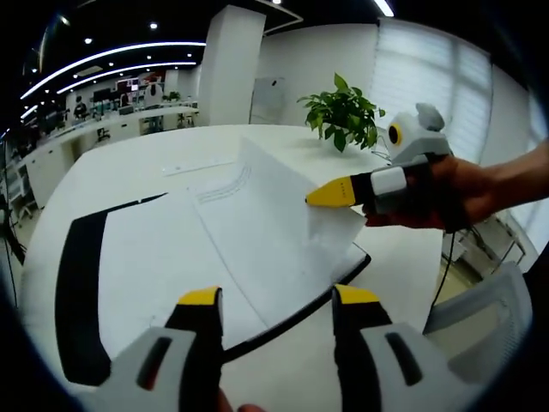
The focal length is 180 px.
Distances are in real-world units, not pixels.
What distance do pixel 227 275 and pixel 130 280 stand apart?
12.9 cm

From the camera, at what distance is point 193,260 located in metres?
0.204

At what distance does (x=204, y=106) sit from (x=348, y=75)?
2.234 meters

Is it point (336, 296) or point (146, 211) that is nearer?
point (336, 296)

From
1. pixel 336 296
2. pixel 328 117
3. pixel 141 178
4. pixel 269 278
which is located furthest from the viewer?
pixel 328 117

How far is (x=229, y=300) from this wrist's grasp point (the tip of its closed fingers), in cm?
8.6

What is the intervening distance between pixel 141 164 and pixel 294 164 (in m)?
0.482

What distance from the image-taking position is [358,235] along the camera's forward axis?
0.306 m

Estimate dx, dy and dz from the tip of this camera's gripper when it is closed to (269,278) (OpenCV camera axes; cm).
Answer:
(-1.1, 2.6, 8.5)

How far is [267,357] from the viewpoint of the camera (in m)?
0.128

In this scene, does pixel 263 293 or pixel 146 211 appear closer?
pixel 263 293

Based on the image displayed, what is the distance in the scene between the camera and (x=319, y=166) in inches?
22.75

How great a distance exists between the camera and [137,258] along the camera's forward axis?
183 millimetres

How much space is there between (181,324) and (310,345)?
0.143 meters

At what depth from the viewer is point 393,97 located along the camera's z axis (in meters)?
1.629

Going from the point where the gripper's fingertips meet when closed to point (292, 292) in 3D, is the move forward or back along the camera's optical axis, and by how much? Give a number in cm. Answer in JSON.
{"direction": "forward", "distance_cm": 7.2}

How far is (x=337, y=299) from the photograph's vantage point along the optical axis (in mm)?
86

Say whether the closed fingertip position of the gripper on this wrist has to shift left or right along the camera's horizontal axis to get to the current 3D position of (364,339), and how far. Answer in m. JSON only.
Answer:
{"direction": "right", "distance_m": 0.029}

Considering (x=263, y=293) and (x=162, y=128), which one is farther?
(x=162, y=128)

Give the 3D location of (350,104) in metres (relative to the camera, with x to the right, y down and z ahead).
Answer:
(0.345, -0.476, 0.698)

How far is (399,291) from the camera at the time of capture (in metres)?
0.204

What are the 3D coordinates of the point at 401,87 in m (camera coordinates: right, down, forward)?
(1.572, -1.493, 1.479)

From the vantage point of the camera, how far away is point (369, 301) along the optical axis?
0.076 metres

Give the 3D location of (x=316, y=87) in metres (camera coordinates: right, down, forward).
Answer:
(0.632, -1.860, 2.336)

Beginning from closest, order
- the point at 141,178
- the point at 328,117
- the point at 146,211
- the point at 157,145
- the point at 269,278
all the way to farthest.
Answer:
the point at 269,278 < the point at 146,211 < the point at 141,178 < the point at 157,145 < the point at 328,117

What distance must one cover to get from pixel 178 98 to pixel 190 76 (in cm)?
253.7

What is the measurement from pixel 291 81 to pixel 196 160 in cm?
300.1
